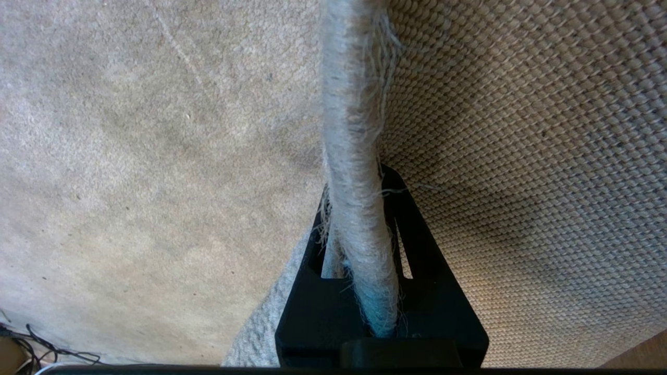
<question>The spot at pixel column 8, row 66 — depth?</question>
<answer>About 261 millimetres from the camera.</answer>
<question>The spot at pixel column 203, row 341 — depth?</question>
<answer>About 595 millimetres from the camera.</answer>
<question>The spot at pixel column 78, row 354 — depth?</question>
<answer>About 886 millimetres from the camera.</answer>
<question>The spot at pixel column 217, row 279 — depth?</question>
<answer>About 421 millimetres from the camera.</answer>
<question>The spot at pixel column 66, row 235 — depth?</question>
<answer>About 436 millimetres from the camera.</answer>
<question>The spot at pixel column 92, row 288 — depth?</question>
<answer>About 546 millimetres from the camera.</answer>
